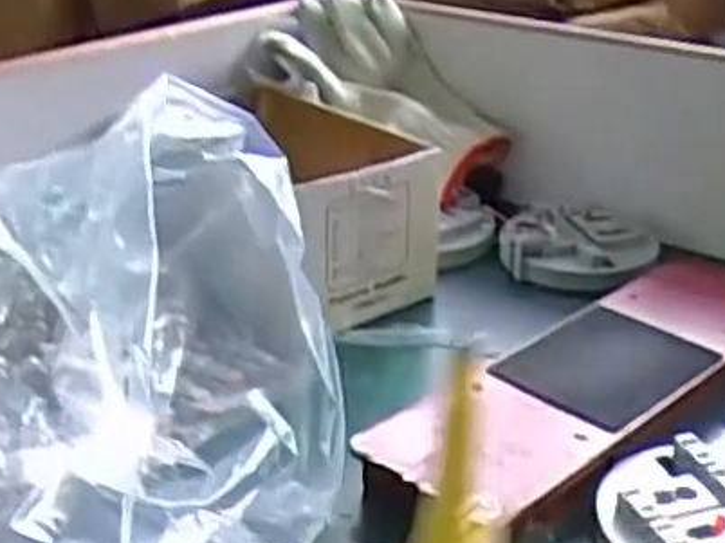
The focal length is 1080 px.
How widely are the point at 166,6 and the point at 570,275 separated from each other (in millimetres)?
1841

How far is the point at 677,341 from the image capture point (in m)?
0.567

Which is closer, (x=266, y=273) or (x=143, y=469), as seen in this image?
(x=143, y=469)

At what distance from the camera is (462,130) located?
29.78 inches

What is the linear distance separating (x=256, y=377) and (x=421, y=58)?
0.352 m

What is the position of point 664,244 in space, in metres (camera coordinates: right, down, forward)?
(0.204, -0.018, 0.721)

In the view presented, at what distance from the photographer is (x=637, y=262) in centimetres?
68.9

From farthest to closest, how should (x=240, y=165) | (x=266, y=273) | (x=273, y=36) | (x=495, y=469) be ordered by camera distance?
(x=273, y=36) → (x=266, y=273) → (x=240, y=165) → (x=495, y=469)

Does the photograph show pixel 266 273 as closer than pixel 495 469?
No

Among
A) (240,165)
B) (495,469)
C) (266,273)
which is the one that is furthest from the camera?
(266,273)

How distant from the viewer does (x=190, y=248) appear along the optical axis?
566mm

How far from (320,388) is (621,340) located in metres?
0.168

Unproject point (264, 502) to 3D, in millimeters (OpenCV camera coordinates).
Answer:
(-41, 97, 458)

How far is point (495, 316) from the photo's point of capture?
0.653m

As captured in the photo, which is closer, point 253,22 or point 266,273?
point 266,273

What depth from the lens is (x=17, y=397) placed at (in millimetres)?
519

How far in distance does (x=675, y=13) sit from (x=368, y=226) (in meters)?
1.455

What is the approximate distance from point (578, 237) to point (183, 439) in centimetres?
30.8

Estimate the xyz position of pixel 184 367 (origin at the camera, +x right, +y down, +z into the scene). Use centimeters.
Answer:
(-8.7, 4.7, 53.5)

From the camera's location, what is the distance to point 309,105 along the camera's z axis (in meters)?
0.726

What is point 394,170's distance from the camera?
601 millimetres

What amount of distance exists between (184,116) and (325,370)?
0.134 meters

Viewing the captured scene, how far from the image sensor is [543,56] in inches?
31.07
